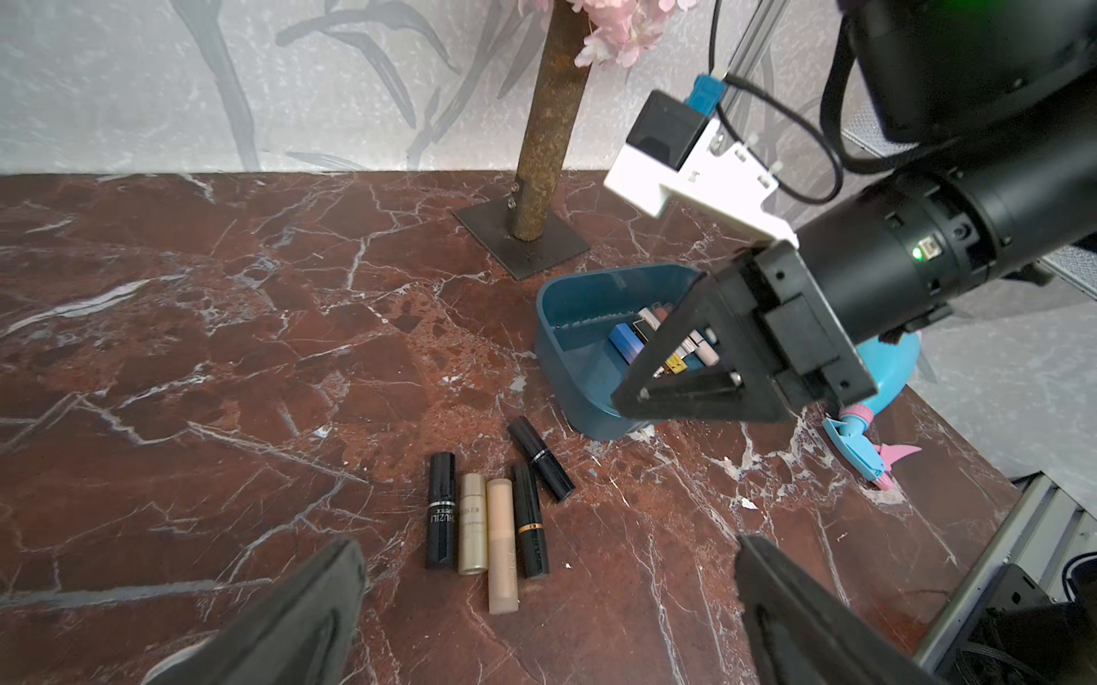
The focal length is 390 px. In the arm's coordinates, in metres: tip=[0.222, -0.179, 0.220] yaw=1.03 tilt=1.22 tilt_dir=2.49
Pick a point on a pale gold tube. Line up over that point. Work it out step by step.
Pale gold tube: pixel (474, 503)
Spot straight below the gripper: (456, 652)
Offset right in the image: about -0.001 m
Offset up in the image: about 0.082 m
Image right, in the arm's axes = (cos(yaw), sin(yaw)) = (cos(1.03), sin(1.03)) = (0.515, 0.857)
Image up, in the arm's axes = (-sin(yaw), cos(yaw)) = (-0.857, 0.515)
Move = offset right * image right + offset up * image up = -0.001 * (0.515, 0.857) + 0.082 * (-0.857, 0.515) = (-0.071, 0.041) m
Goal = tip + move = (0.222, -0.179) + (-0.071, 0.041) = (0.151, -0.138) m
Length of the move = sqrt((-0.071)^2 + 0.041^2) = 0.082 m
Lined up to begin with (within 0.02 m)? 0.082 >= 0.02, so no
